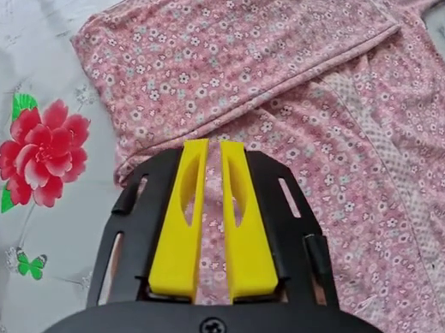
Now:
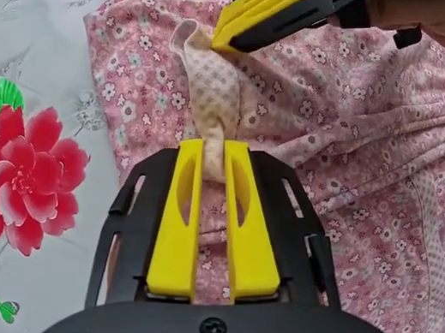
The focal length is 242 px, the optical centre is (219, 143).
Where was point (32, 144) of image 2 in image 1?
[48, 126]
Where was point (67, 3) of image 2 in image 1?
[55, 36]
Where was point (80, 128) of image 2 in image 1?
[80, 106]
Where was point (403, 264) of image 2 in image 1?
[344, 141]
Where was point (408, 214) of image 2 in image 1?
[332, 104]
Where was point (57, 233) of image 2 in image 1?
[74, 179]
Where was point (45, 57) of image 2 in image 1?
[48, 72]
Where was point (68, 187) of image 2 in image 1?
[78, 144]
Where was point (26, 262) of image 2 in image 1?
[51, 214]
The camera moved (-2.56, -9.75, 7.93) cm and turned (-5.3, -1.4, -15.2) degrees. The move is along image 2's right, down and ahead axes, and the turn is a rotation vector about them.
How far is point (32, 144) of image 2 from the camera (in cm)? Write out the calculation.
Match in image 1: (48, 126)
Lens distortion: too large to triangulate
Depth by eye ≈ 17.2 cm
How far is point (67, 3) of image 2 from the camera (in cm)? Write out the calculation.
Match in image 1: (55, 36)
Lens distortion: too large to triangulate
Depth by eye ≈ 20.0 cm
